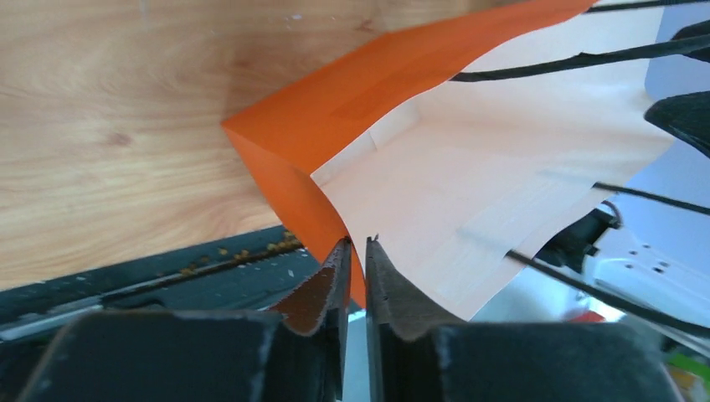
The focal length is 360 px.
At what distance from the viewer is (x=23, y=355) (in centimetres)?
31.6

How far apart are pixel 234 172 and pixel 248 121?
0.257 ft

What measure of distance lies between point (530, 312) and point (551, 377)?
787 mm

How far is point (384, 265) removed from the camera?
11.2cm

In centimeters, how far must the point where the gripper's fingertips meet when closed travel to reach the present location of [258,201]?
26.6

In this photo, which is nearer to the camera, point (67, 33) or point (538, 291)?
point (67, 33)

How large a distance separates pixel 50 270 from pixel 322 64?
32.1 centimetres

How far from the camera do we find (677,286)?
15.33 inches

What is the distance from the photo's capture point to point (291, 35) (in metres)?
0.35

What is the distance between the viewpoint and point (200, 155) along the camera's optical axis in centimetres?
35.0

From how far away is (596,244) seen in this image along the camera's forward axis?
0.45 metres

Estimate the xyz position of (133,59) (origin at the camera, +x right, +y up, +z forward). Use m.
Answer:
(-0.193, 0.123, 0.303)

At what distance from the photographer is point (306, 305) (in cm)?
8.1

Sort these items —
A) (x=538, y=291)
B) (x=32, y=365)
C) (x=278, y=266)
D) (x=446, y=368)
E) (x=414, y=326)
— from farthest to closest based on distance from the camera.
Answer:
(x=538, y=291), (x=278, y=266), (x=32, y=365), (x=414, y=326), (x=446, y=368)

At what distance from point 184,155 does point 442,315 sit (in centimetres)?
33.3

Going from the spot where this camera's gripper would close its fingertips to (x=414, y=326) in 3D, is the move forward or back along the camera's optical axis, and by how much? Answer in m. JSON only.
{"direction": "back", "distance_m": 0.081}

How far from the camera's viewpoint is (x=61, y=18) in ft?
0.90

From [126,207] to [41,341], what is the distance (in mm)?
144

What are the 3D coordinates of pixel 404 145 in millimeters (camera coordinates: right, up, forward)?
(48, 66, 401)

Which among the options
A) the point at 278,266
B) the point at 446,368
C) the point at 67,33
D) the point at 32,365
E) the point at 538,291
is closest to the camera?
the point at 446,368

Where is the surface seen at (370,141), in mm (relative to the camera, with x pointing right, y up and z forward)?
(10, 71, 413)

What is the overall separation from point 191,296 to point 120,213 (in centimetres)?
11.4

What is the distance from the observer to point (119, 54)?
11.70 inches

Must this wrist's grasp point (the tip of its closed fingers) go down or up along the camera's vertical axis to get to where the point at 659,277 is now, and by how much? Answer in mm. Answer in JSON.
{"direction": "down", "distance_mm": 64}

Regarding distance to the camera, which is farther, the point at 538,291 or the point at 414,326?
the point at 538,291

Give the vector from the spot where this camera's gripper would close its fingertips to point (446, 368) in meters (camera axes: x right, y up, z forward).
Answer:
(0.009, 0.002, -0.116)

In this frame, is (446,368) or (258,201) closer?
(446,368)
